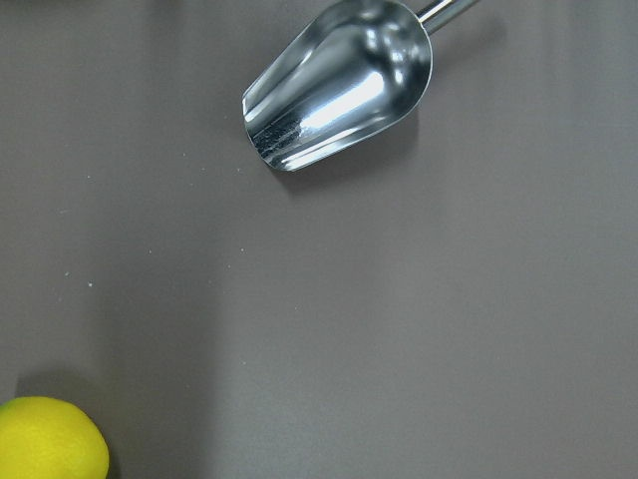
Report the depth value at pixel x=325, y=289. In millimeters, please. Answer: 361 mm
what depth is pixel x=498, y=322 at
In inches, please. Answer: 14 in
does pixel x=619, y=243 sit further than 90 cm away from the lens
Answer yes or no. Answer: no
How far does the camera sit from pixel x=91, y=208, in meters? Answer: 0.35 m
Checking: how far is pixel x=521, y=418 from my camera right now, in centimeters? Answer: 36 cm
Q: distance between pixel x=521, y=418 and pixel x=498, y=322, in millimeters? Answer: 78 mm
